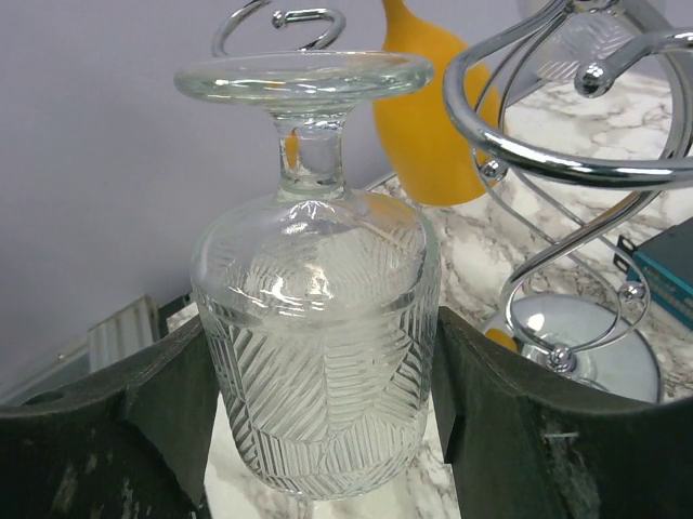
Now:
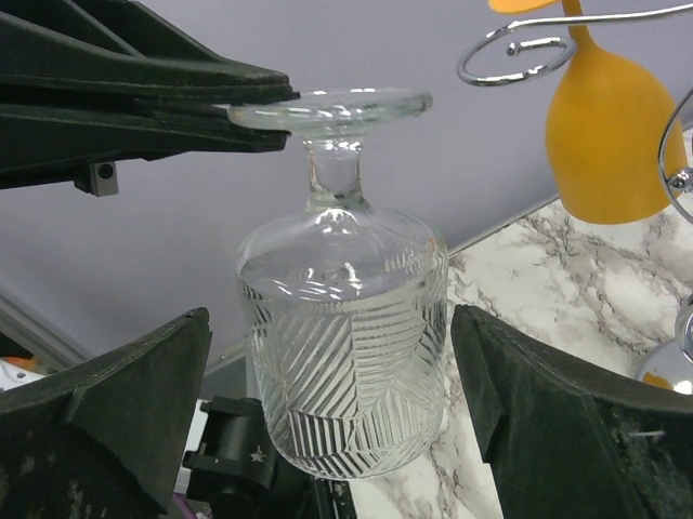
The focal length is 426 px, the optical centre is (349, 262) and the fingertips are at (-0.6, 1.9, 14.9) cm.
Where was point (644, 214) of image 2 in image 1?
[472, 197]
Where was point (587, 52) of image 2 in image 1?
[401, 20]
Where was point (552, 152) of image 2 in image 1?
[382, 132]
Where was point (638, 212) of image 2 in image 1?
[464, 194]
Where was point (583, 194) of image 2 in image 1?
[416, 172]
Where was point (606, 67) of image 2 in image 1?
[422, 39]
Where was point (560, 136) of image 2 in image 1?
[386, 113]
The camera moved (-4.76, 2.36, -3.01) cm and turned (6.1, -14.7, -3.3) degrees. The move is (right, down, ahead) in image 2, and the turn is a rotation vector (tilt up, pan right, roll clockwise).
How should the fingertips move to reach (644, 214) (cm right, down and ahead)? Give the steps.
Match in image 1: (472, 197)
Lens distortion: too large to triangulate
Depth by eye ≈ 28.5 cm
Right of the camera ≈ 20.0 cm
Down from the camera ≈ -3.3 cm
From the fingertips = (right, down, depth) - fingertips = (20.0, -3.3, 28.5) - (-0.6, 1.9, 14.9) = (20.6, -5.2, 13.6) cm
Is that point where the fingertips would close? no
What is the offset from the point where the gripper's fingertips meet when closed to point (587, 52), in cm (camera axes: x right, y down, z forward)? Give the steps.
Match in image 1: (401, 20)
Lens distortion: small
With the camera's turn undone = (401, 20) rotated by (-6.1, 14.7, 3.3) degrees = (525, 69)
Shift in x = 525 - 587 = -62 px
Pixels from centre = 525 - 349 = 176 px
Depth = (focal length × move right - pixels from centre × move ahead) / shift = (426 × (-4.76) - 176 × (-3.01)) / (-62) = (-2027.76 - (-529.76)) / (-62) = -1498 / (-62) = 24.2 cm
Right of the camera ≈ 13.7 cm
Down from the camera ≈ -12.2 cm
From the fingertips = (right, down, depth) - fingertips = (13.7, -12.2, 24.2) - (-0.6, 1.9, 14.9) = (14.3, -14.1, 9.3) cm
Is that point where the fingertips would close? no
